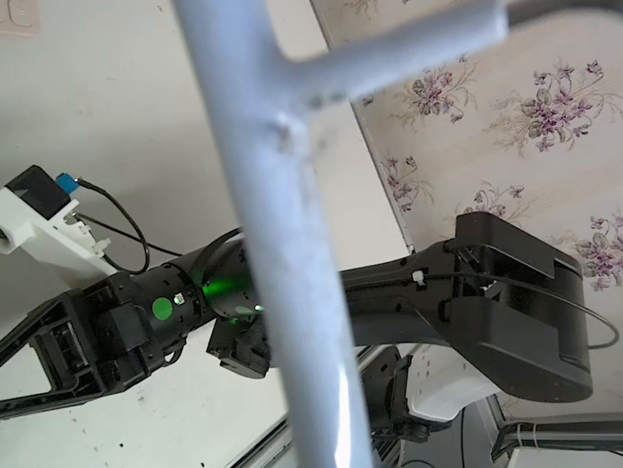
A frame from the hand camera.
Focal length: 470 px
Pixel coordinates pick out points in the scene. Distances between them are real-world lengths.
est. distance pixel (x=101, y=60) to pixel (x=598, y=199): 699 millimetres
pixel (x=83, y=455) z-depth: 439 millimetres
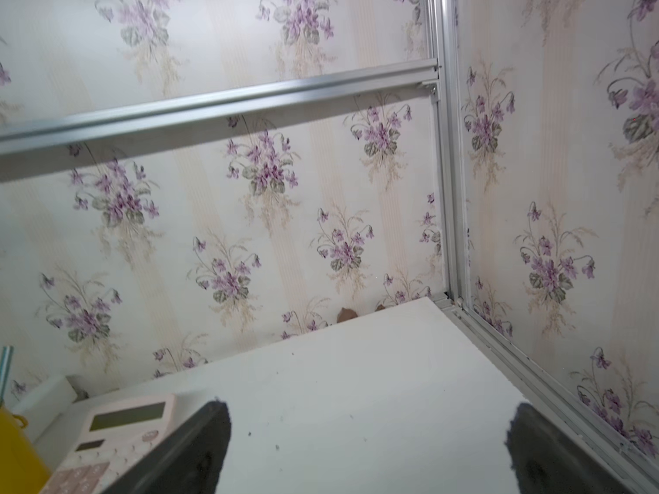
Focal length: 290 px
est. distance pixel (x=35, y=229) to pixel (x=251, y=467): 484 millimetres
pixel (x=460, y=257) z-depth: 573 millimetres
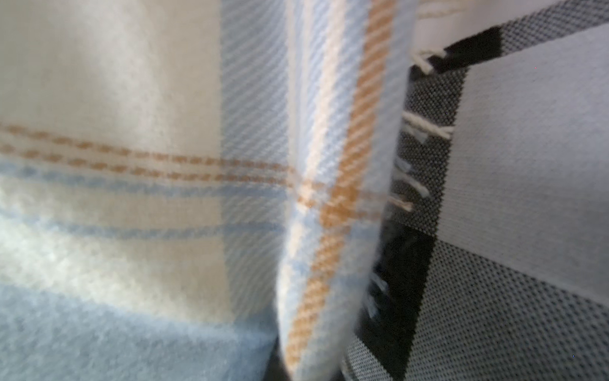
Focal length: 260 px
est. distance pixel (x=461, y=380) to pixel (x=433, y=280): 36 millimetres
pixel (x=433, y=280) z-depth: 124 millimetres
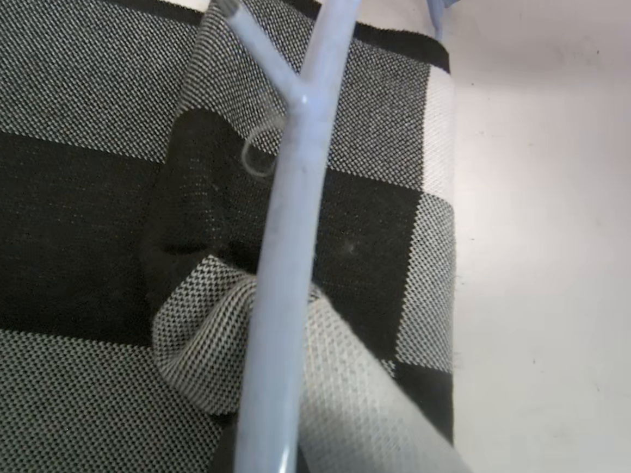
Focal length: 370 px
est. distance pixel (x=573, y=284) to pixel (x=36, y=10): 301 millimetres
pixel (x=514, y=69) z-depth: 259 millimetres
